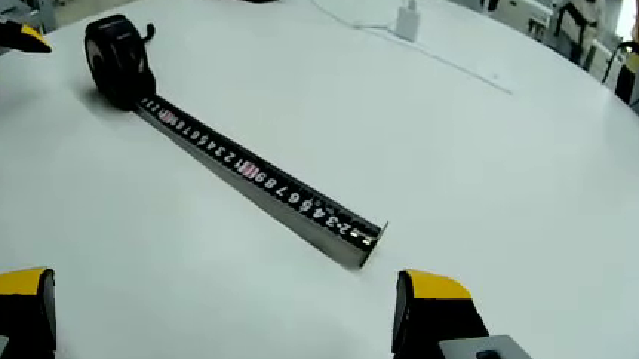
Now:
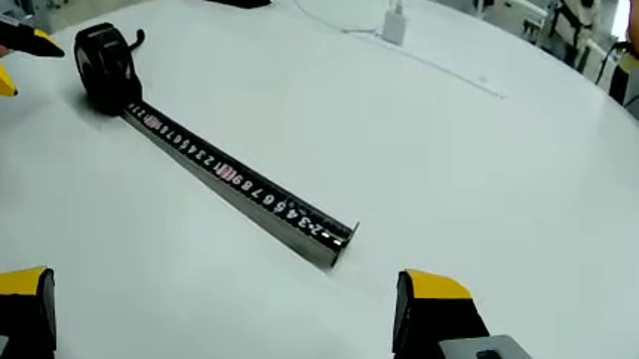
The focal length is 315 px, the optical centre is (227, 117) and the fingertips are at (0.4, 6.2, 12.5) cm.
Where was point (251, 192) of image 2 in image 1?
[275, 190]
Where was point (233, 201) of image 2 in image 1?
[255, 198]
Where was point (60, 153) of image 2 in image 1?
[67, 149]
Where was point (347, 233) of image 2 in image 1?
[376, 232]
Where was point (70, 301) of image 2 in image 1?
[73, 299]
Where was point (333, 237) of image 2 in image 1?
[362, 237]
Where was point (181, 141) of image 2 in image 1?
[199, 137]
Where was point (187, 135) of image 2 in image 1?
[205, 131]
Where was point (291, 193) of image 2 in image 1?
[317, 191]
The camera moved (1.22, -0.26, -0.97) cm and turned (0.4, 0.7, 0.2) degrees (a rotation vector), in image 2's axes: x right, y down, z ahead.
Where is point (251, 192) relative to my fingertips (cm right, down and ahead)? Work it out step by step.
In image 1: (275, 190)
Lens distortion: small
Without the rotation = (275, 190) rotated by (-0.4, -0.7, -0.2) degrees = (271, 192)
Parallax in x = 271 − 251 = 20 px
Pixels from centre = 271 − 227 = 44 px
Depth = (focal length × move right − pixels from centre × move ahead) ÷ parallax = (315 × 1.22 − 44 × (-0.97)) ÷ 20 = (384.3 − (-42.68)) ÷ 20 = 426.98 ÷ 20 = 21.3 cm
Right of the camera = (x − centre x) × depth ÷ focal length = (251 − 227) × 21.3 ÷ 315 = 1.6 cm
Down from the camera = (y − centre y) × depth ÷ focal length = (192 − 117) × 21.3 ÷ 315 = 5.1 cm
From the fingertips = (right, down, depth) − fingertips = (1.6, 5.1, 21.3) − (0.4, 6.2, 12.5) = (1.2, -1.1, 8.8) cm
Between the fingers? no
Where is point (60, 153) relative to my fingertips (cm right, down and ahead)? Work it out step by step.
In image 1: (67, 149)
Lens distortion: too large to triangulate
Estimated depth ≈ 26.3 cm
Right of the camera ≈ -15.6 cm
Down from the camera ≈ 3.3 cm
From the fingertips = (right, down, depth) − fingertips = (-15.6, 3.3, 26.3) − (0.4, 6.2, 12.5) = (-16.0, -2.9, 13.8) cm
Between the fingers? no
